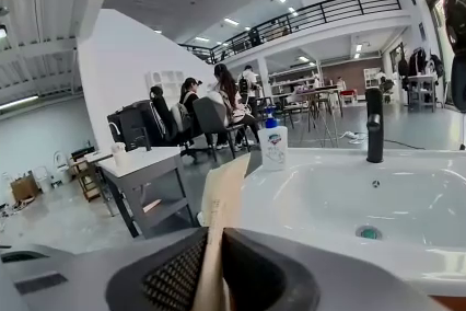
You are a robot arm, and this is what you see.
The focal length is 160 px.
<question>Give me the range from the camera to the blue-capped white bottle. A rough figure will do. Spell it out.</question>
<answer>Forty centimetres.</answer>
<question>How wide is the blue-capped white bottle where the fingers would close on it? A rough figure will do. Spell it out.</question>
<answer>Seven centimetres.</answer>
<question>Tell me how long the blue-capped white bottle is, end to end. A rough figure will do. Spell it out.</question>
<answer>Fourteen centimetres.</answer>
